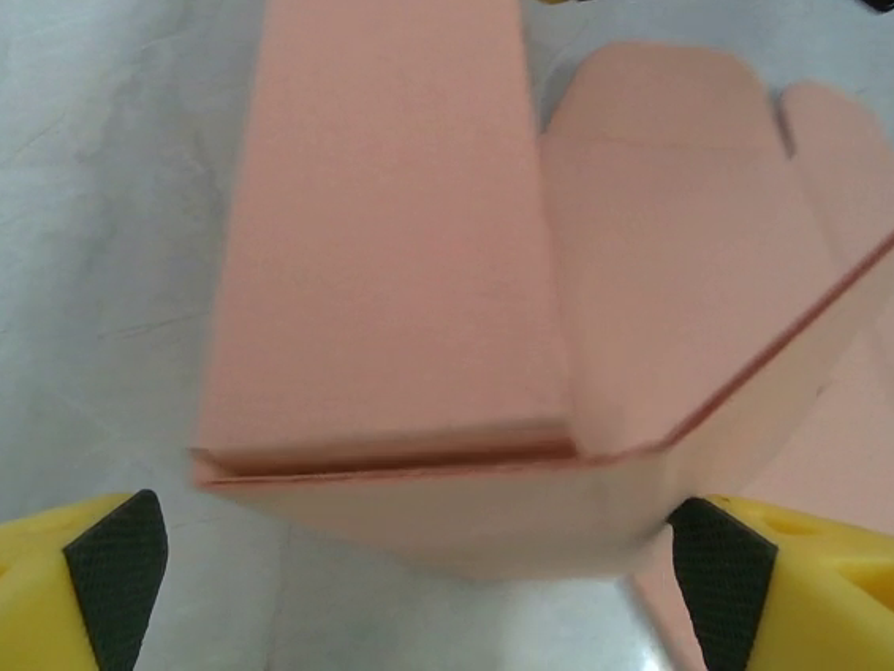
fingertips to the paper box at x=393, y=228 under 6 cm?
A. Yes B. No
A.
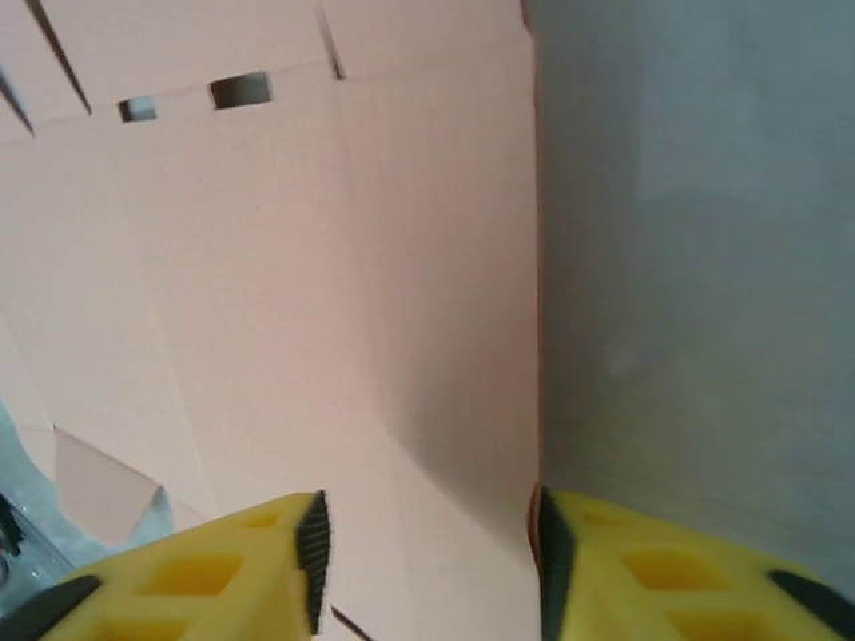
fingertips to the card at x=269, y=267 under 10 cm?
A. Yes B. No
A.
